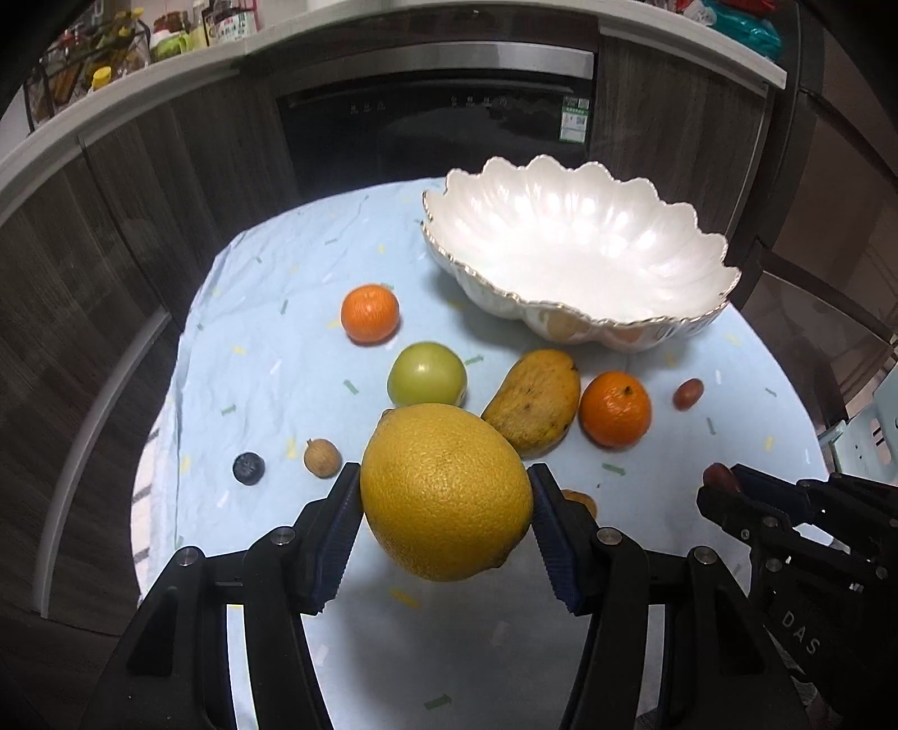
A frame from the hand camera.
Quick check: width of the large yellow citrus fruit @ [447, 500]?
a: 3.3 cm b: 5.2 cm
b
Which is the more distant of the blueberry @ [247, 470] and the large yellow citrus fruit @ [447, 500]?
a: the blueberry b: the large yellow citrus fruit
a
